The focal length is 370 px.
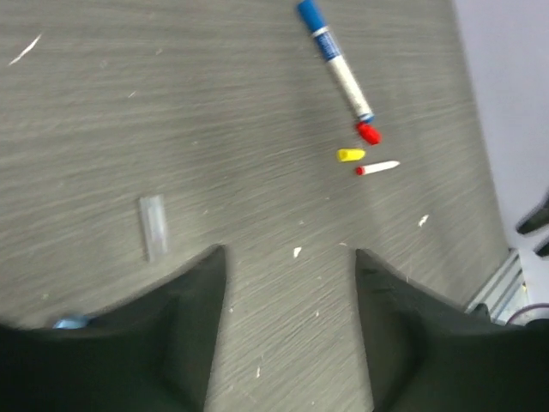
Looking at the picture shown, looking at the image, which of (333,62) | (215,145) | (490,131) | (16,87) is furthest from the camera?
(490,131)

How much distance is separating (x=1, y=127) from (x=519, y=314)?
0.816m

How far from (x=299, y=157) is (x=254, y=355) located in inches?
7.04

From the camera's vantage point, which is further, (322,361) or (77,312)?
(322,361)

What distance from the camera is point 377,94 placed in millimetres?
449

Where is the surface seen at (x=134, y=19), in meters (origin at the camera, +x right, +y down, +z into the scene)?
(-0.097, -0.130, 0.263)

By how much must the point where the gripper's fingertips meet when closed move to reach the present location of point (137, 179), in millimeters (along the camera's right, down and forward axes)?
(-97, -36, 103)

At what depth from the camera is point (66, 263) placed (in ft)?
0.724

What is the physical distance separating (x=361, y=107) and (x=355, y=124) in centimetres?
2.0

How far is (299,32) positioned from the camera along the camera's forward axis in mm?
370

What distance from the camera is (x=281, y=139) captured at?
1.114 ft

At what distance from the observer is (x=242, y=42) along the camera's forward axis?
1.055 feet

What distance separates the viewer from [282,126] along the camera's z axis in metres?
0.341

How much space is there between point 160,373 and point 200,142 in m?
0.227

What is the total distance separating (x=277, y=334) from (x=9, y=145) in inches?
8.98

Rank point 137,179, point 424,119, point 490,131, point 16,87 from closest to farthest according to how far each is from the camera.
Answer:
point 16,87
point 137,179
point 424,119
point 490,131

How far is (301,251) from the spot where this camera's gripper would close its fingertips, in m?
0.193

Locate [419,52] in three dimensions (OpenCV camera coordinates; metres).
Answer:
(0.213, -0.226, 0.533)

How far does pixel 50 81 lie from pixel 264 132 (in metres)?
0.161

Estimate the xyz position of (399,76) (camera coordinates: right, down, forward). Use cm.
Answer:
(16.8, -17.4, 48.9)

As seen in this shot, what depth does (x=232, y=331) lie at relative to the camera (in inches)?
11.21

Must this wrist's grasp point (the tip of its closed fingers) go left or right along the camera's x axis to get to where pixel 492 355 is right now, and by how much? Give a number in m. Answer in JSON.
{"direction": "right", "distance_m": 0.022}

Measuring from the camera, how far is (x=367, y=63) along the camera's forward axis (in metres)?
0.442

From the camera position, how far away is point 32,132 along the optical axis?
21.7 centimetres

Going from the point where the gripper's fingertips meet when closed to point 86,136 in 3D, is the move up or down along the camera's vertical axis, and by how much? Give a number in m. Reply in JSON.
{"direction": "up", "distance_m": 0.062}

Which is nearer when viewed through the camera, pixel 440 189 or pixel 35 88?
pixel 35 88

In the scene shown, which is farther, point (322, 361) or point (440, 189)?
point (440, 189)
